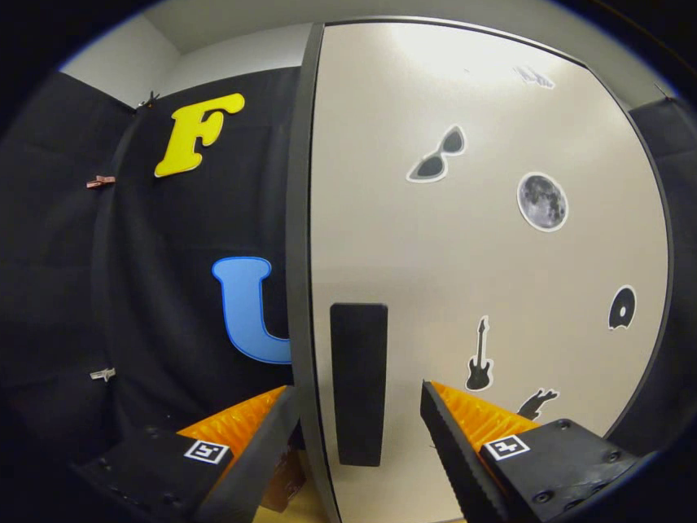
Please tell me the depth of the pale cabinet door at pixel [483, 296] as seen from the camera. About 14.3 centimeters
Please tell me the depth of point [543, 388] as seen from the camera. About 13.6 centimeters
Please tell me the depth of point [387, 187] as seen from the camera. About 14.9 centimeters
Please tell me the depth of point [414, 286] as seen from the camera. About 14.7 centimeters
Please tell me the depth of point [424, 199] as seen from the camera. About 14.7 centimeters
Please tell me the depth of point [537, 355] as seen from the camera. About 13.8 centimeters
